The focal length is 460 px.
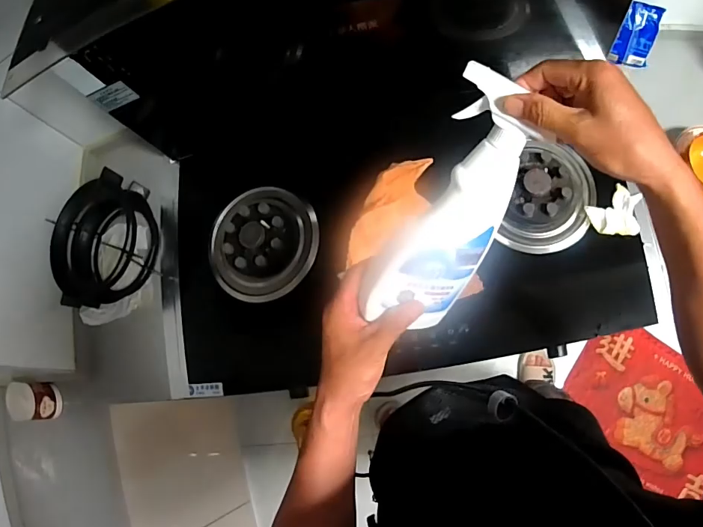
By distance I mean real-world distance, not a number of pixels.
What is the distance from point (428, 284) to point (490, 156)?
13.4 centimetres

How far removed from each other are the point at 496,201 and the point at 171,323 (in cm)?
69.9

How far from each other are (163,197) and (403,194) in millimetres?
522

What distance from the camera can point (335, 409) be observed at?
1.399ft

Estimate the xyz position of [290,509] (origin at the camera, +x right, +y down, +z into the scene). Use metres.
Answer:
(-0.069, 0.247, 0.415)

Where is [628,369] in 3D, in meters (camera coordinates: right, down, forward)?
(0.933, 0.364, 1.329)

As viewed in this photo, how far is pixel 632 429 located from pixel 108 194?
1.68 meters

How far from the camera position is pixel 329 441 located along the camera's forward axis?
1.387 ft

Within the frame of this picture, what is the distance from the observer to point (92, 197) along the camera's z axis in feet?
2.75

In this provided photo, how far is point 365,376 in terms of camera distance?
1.416 ft

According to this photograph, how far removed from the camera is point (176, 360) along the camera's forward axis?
2.764 ft

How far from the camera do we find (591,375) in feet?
4.51

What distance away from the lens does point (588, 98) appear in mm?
286

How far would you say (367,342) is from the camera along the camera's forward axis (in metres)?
0.43

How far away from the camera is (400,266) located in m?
0.41

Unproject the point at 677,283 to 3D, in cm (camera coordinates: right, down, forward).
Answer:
(27.3, 1.6, 31.8)

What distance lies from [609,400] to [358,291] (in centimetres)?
129.7
